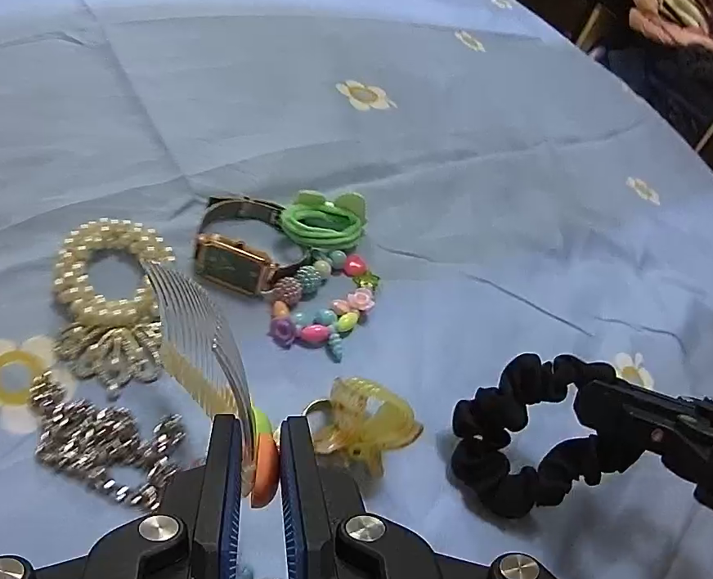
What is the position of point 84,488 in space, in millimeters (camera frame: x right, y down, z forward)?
(-93, 71, 149)

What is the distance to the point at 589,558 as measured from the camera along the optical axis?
193 mm

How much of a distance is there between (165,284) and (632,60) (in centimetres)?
210.1

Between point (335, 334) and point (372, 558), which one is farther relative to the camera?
point (335, 334)

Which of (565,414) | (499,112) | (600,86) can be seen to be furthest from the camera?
(600,86)

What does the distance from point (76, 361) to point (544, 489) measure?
20.0 centimetres

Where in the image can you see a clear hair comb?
(199, 338)

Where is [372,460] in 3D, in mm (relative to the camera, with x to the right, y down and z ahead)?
(7, 64, 182)

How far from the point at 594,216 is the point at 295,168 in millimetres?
272

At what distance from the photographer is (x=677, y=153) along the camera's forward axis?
2.166 feet

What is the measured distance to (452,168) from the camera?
0.372 metres

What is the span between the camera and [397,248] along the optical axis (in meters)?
0.289

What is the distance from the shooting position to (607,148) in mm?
545

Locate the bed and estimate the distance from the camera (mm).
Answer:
(363, 11), 557 mm

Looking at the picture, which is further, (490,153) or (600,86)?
(600,86)

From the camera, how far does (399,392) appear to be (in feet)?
0.737

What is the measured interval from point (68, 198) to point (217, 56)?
0.669 feet

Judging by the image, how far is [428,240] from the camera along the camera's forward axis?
11.94 inches

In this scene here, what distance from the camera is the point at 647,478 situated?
23.6cm
